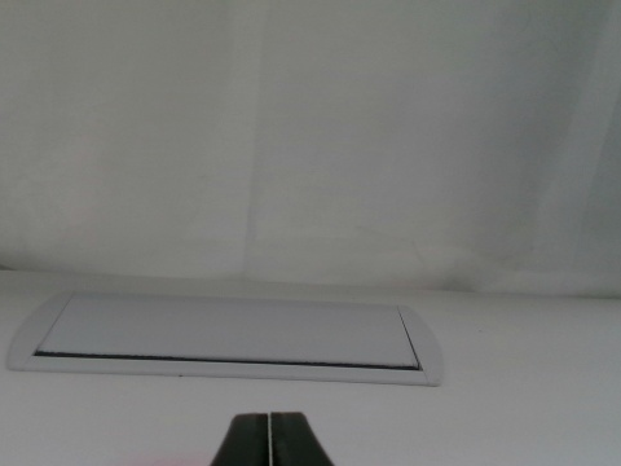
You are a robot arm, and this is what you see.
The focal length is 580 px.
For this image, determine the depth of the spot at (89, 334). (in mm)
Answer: approximately 468 millimetres
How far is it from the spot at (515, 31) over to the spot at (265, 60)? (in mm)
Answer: approximately 206 millimetres
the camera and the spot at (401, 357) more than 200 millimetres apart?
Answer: yes
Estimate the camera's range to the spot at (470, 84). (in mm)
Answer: approximately 506 millimetres
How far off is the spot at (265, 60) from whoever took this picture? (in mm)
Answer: approximately 483 millimetres
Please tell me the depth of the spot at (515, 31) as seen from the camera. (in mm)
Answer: approximately 489 millimetres
